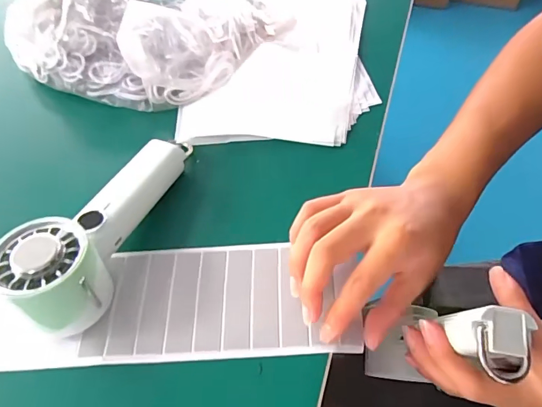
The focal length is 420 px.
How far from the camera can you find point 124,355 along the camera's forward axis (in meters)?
0.30

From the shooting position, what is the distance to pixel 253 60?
0.44 metres

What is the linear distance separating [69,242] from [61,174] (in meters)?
0.23

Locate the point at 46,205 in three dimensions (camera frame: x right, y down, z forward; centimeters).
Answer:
(-26.4, 0.2, 50.1)

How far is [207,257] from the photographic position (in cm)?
34.2

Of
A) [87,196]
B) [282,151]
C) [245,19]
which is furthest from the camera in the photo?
[87,196]

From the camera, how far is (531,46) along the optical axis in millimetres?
368

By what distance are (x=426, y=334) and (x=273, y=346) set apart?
0.11 metres

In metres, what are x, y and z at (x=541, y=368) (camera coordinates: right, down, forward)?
(0.172, 0.105, 0.259)

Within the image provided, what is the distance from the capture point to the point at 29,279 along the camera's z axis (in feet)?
0.89

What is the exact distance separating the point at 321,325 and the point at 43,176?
38.1 cm

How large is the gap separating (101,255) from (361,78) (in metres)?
0.30

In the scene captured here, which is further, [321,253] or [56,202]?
[56,202]

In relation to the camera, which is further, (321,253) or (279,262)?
(279,262)

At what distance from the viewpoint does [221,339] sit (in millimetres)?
305

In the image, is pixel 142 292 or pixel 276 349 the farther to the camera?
pixel 142 292

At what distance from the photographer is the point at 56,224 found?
11.89 inches

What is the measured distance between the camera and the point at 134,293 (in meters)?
0.33

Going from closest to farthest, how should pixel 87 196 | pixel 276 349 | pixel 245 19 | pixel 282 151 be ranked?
pixel 276 349
pixel 282 151
pixel 245 19
pixel 87 196

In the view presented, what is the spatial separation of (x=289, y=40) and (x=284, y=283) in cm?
29.6

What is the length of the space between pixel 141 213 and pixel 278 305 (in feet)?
0.44

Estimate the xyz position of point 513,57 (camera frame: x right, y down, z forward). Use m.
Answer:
(0.224, -0.135, 0.377)

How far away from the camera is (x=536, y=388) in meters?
0.26
